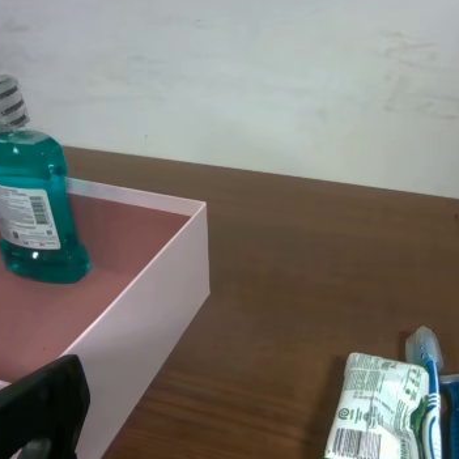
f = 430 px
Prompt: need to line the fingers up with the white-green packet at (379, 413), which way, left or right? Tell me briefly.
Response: Pretty sure it's right.

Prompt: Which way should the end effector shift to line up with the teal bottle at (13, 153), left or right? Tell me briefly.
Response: Left, I think.

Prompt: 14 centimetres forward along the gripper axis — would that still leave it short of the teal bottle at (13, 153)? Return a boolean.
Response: true

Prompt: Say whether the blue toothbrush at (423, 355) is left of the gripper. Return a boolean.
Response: false

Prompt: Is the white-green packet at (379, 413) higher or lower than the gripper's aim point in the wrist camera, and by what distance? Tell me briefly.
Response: Jog 13.3 centimetres down.

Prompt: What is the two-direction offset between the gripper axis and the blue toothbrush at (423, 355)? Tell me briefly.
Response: You'd move 9.7 centimetres right and 14.8 centimetres down.

